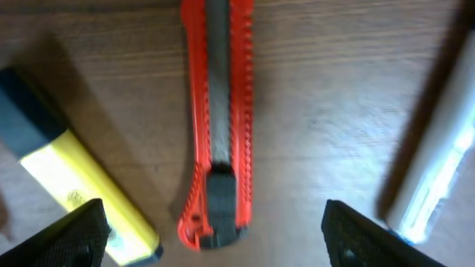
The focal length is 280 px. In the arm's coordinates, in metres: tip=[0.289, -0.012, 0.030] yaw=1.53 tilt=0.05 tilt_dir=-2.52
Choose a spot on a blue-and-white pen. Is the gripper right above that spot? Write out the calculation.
Blue-and-white pen: pixel (445, 146)
Where the gripper would land: (219, 161)
Offset right in the picture ≈ 0.093 m
Offset up in the picture ≈ 0.012 m
Picture right, in the arm's axes = (cos(yaw), sin(yaw)) = (cos(1.53), sin(1.53)) = (0.041, 0.999)
Picture up, in the arm's axes = (-sin(yaw), cos(yaw)) = (-0.999, 0.041)
Move = offset right · picture right + offset up · picture up = 0.093 · (0.041, 0.999) + 0.012 · (-0.999, 0.041) = (-0.008, 0.093) m
Goal = tip + move = (0.289, -0.012) + (-0.008, 0.093) = (0.281, 0.081) m
Length of the move = √((-0.008)² + 0.093²) = 0.093 m
Lined up (within 0.02 m)? 0.093 ≥ 0.02, so no
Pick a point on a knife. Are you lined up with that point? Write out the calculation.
Knife: pixel (217, 102)
Where the gripper would land: (219, 161)
Offset right in the picture ≈ 0.000 m
Offset up in the picture ≈ 0.027 m
Picture right, in the arm's axes = (cos(yaw), sin(yaw)) = (cos(1.53), sin(1.53)) = (0.041, 0.999)
Picture up, in the arm's axes = (-sin(yaw), cos(yaw)) = (-0.999, 0.041)
Move = offset right · picture right + offset up · picture up = 0.000 · (0.041, 0.999) + 0.027 · (-0.999, 0.041) = (-0.027, 0.001) m
Goal = tip + move = (0.289, -0.012) + (-0.027, 0.001) = (0.262, -0.011) m
Length of the move = √((-0.027)² + 0.001²) = 0.027 m
Lined up (within 0.02 m)? 0.027 ≥ 0.02, so no
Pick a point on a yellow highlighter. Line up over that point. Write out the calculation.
Yellow highlighter: pixel (73, 175)
Where the gripper would land: (219, 161)
Offset right in the picture ≈ -0.064 m
Offset up in the picture ≈ -0.006 m
Picture right, in the arm's axes = (cos(yaw), sin(yaw)) = (cos(1.53), sin(1.53)) = (0.041, 0.999)
Picture up, in the arm's axes = (-sin(yaw), cos(yaw)) = (-0.999, 0.041)
Move = offset right · picture right + offset up · picture up = -0.064 · (0.041, 0.999) + (-0.006) · (-0.999, 0.041) = (0.003, -0.064) m
Goal = tip + move = (0.289, -0.012) + (0.003, -0.064) = (0.292, -0.076) m
Length of the move = √(0.003² + (-0.064)²) = 0.064 m
Already lined up (within 0.02 m)? 0.064 ≥ 0.02, so no
